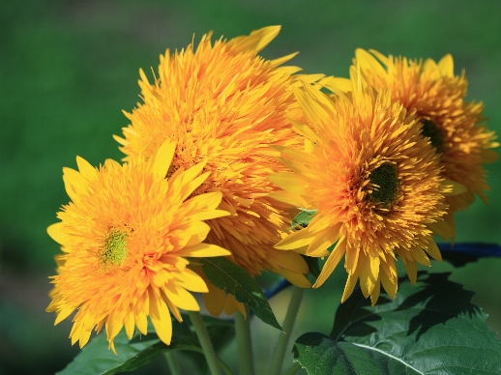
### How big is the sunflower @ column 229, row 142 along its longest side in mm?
171mm

